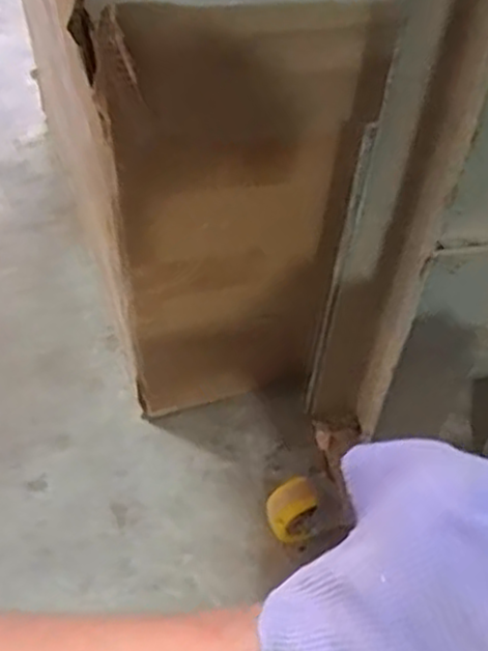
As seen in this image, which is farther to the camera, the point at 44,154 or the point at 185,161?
the point at 44,154

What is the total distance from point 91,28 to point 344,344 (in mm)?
283

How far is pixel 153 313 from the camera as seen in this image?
2.203 ft

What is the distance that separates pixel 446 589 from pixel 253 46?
1.105 feet

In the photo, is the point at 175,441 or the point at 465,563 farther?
the point at 175,441

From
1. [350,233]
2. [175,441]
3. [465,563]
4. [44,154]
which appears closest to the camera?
[465,563]

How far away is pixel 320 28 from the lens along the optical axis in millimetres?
467

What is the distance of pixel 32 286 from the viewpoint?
2.966 ft

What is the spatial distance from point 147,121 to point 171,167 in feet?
0.142

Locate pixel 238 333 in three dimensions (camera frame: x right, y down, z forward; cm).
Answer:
(-0.4, 0.6, 72.1)

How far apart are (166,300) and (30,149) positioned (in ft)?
1.612

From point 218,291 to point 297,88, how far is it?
21.6 cm

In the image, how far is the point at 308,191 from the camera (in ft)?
1.918

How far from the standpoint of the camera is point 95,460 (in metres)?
0.758

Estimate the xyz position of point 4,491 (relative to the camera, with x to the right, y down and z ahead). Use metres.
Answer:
(-0.217, 0.151, 0.741)

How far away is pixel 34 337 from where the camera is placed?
85.6 cm

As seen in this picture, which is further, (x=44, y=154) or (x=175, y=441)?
(x=44, y=154)

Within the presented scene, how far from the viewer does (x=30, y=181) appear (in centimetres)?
100.3

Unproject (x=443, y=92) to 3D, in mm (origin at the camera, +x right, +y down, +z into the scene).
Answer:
(110, -128, 421)

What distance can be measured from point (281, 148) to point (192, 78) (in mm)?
99

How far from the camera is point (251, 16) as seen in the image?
0.440 meters

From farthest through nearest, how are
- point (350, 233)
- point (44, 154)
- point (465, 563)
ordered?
point (44, 154) > point (350, 233) > point (465, 563)

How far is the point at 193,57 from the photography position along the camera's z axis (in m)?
0.446
